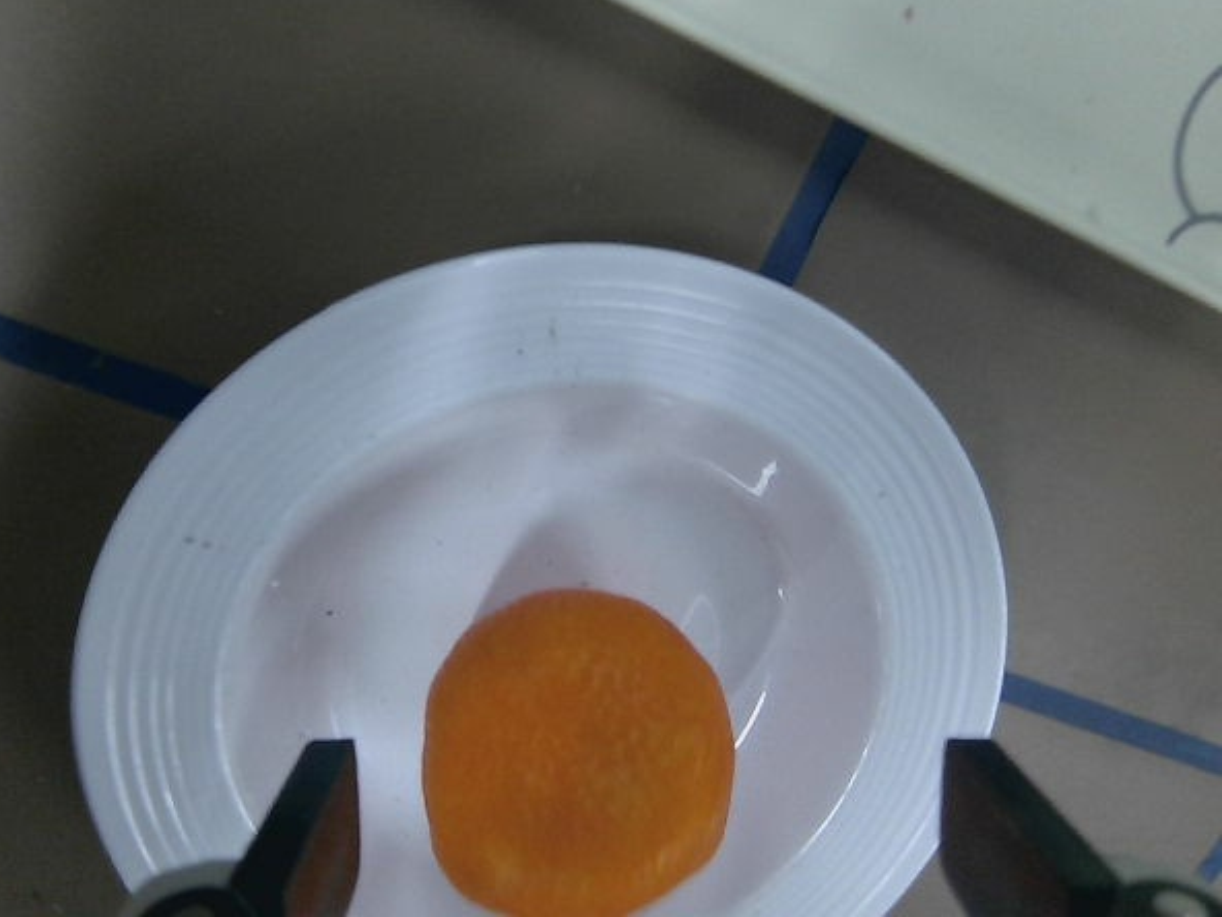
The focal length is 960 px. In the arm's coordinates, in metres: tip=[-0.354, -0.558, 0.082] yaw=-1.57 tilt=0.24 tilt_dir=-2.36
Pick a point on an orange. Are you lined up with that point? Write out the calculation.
Orange: pixel (576, 721)
Spot straight below the gripper: (594, 647)
Error right in the picture ≈ -0.006 m
Error up in the picture ≈ -0.010 m
Picture right, in the arm's axes = (cos(yaw), sin(yaw)) = (cos(-1.57), sin(-1.57)) = (0.001, -1.000)
Picture up, in the arm's axes = (-sin(yaw), cos(yaw)) = (1.000, 0.001)
Move = error right × picture right + error up × picture up = -0.006 × (0.001, -1.000) + (-0.010) × (1.000, 0.001) = (-0.010, 0.006) m
Target = tip + move = (-0.354, -0.558) + (-0.010, 0.006) = (-0.364, -0.552) m
Length of the move = √((-0.010)² + 0.006²) = 0.012 m
Lined up (within 0.02 m)? 0.012 < 0.02, so yes
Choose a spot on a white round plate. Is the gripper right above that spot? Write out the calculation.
White round plate: pixel (655, 426)
Spot straight below the gripper: (594, 647)
Error right in the picture ≈ 0.021 m
Error up in the picture ≈ 0.038 m
Picture right, in the arm's axes = (cos(yaw), sin(yaw)) = (cos(-1.57), sin(-1.57)) = (0.001, -1.000)
Picture up, in the arm's axes = (-sin(yaw), cos(yaw)) = (1.000, 0.001)
Move = error right × picture right + error up × picture up = 0.021 × (0.001, -1.000) + 0.038 × (1.000, 0.001) = (0.038, -0.021) m
Target = tip + move = (-0.354, -0.558) + (0.038, -0.021) = (-0.316, -0.579) m
Length of the move = √(0.038² + (-0.021)²) = 0.043 m
Lined up (within 0.02 m)? 0.043 ≥ 0.02, so no
